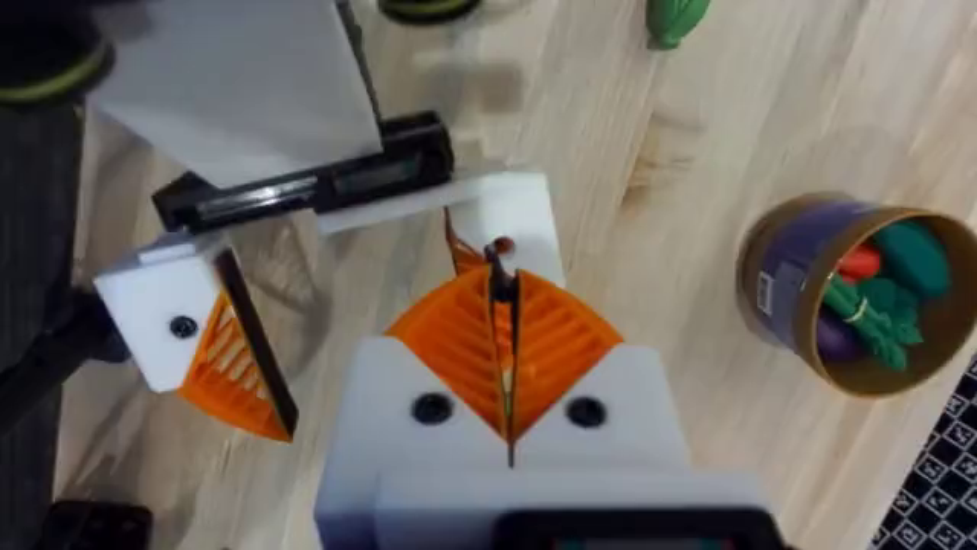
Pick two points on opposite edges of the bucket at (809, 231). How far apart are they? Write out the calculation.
Actual size ≈ 13.7 cm
Edge pixels: (839, 386), (873, 203)
Size in pixels = √((873 - 839)² + (386 - 203)²) = 186 px
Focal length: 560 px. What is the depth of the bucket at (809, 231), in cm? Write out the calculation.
Distance from the camera = focal length · actual size / size in pixels = 560 · 13.7 / 186 = 41.2 cm
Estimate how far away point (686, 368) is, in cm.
48.6
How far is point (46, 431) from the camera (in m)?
1.187
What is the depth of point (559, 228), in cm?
42.4
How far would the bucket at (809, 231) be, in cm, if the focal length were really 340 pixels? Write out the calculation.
Distance from the camera = focal length · actual size / size in pixels = 340 · 13.7 / 186 = 25.0 cm
